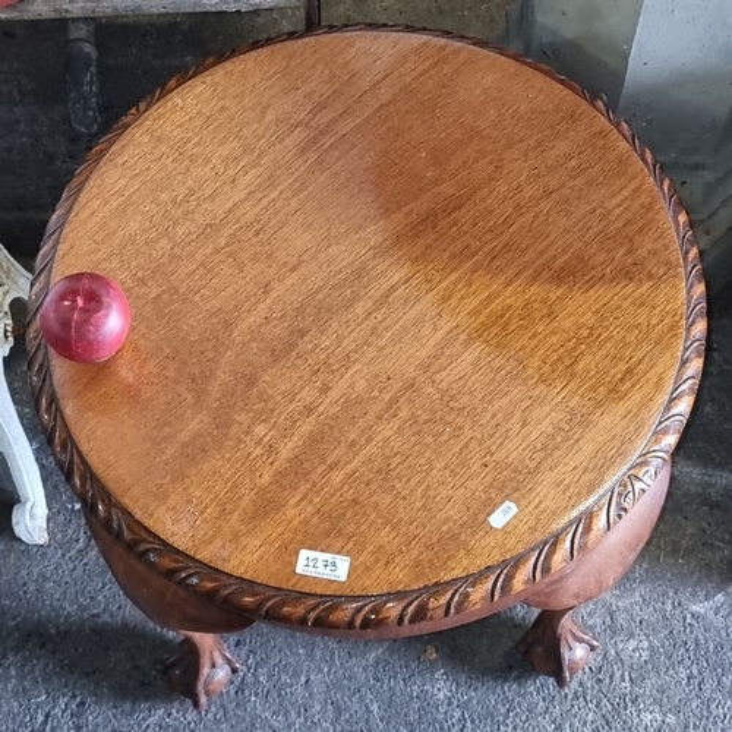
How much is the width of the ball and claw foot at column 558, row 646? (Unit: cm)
~6.9 centimetres
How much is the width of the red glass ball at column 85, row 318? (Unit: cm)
~7.9 centimetres
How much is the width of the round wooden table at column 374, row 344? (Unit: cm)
~60.8 centimetres
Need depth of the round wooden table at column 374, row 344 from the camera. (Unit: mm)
~1551 millimetres
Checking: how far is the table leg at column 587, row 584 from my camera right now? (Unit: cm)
~165.2 centimetres
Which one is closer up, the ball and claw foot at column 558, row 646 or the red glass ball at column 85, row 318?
The red glass ball
